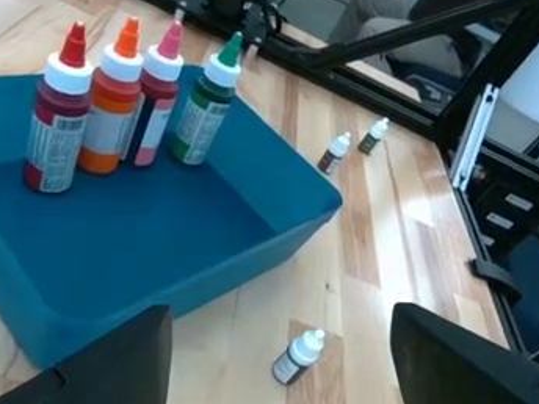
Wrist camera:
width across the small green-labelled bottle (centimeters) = 3.2
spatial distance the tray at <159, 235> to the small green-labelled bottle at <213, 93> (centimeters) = 12.4
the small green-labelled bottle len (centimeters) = 11.8
